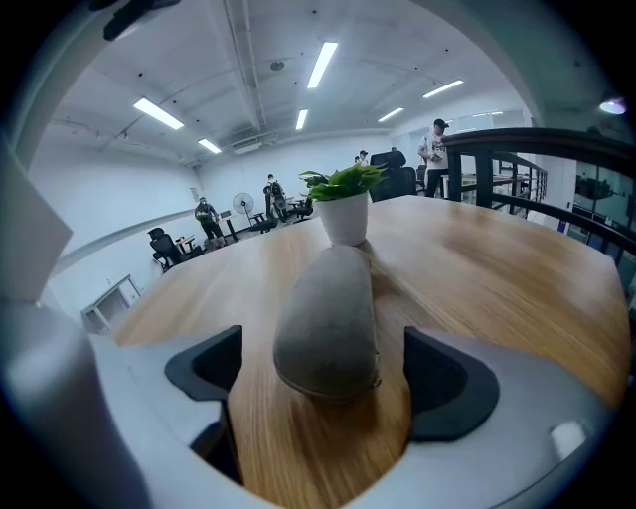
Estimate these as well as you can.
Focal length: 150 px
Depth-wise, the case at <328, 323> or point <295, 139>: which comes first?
case at <328, 323>
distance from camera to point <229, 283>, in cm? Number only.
26.9
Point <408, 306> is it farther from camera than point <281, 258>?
no
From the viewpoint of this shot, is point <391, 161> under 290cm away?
yes
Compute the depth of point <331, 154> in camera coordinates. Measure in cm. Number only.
515.2
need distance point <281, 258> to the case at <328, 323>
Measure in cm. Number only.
25.3
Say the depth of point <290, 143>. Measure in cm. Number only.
472.6
